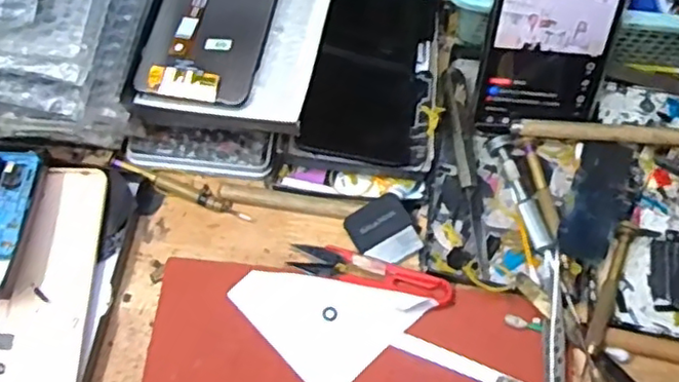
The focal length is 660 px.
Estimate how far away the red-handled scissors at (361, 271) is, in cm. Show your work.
Edges: (296, 251), (454, 291)
Physical span across the view ≈ 10.2 cm
Span in pixels = √((454 - 296)² + (291 - 251)²) = 163 px
Depth = focal length × physical span / span in pixels = 660 × 10.2 / 163 = 41.3 cm
